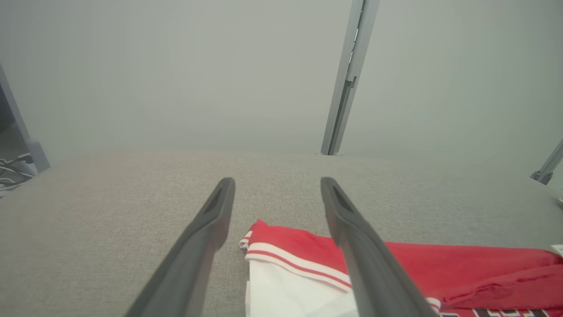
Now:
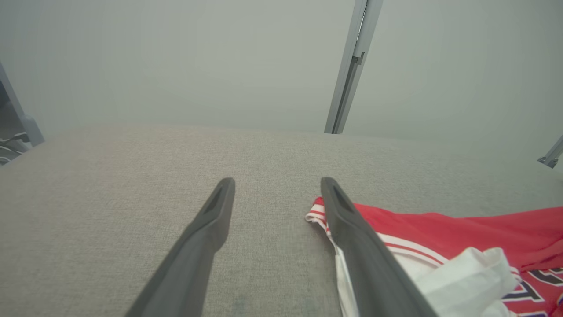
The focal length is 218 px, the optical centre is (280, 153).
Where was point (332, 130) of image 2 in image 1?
[328, 153]
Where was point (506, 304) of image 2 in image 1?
out of view
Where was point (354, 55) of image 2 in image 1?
[347, 79]
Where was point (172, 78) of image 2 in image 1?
[174, 103]
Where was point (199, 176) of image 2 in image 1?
[198, 202]
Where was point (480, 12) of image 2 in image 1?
[464, 36]
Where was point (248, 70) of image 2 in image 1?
[247, 95]
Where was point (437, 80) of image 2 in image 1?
[428, 101]
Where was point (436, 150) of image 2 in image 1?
[427, 170]
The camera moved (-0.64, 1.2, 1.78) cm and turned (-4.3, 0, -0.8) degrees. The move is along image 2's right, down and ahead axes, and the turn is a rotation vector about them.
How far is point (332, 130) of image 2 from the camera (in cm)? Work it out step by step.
In image 1: (328, 153)
Lens distortion: small
With the camera's turn undone = (328, 153) rotated by (4.3, 0, 0.8) degrees = (328, 137)
Shift in y = 137 − 130 = 7 px, too small to triangulate
Depth by eye ≈ 75.9 cm
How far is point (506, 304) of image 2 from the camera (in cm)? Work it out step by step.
In image 1: out of view, so can't triangulate
Depth by eye ≈ 15.8 cm
